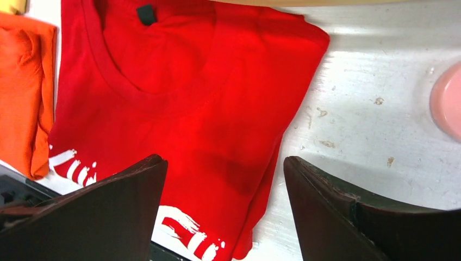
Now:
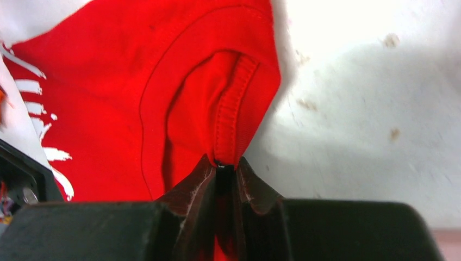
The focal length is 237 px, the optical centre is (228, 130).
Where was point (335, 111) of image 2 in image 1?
[348, 147]
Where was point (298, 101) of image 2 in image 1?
[321, 141]
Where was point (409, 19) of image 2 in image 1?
[388, 88]
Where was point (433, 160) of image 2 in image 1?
[419, 177]
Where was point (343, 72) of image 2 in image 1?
[350, 121]
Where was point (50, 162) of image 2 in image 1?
hidden
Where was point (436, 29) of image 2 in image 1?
[405, 94]
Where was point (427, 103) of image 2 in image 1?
[408, 139]
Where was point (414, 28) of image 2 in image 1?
[392, 93]
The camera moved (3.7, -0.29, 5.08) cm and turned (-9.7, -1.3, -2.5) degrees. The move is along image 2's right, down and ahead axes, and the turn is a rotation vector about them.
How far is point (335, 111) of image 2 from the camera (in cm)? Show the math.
In image 1: (348, 147)
Lens distortion: small
With the camera's turn undone = (348, 147) rotated by (9.7, 1.3, 2.5) degrees = (355, 112)
Disparity in x = 355 − 335 = 20 px
Pixels from centre = 355 − 228 = 127 px
Depth = (focal length × move right − pixels from centre × move ahead) ÷ disparity = (237 × 3.7 − 127 × 5.08) ÷ 20 = (876.9 − 645.16) ÷ 20 = 231.74 ÷ 20 = 11.6 cm
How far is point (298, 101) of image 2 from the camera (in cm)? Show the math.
In image 1: (321, 141)
Lens distortion: small
With the camera's turn undone = (321, 141) rotated by (9.7, 1.3, 2.5) degrees = (328, 105)
Disparity in x = 328 − 298 = 30 px
Pixels from centre = 328 − 228 = 100 px
Depth = (focal length × move right − pixels from centre × move ahead) ÷ disparity = (237 × 3.7 − 100 × 5.08) ÷ 30 = (876.9 − 508) ÷ 30 = 368.9 ÷ 30 = 12.3 cm
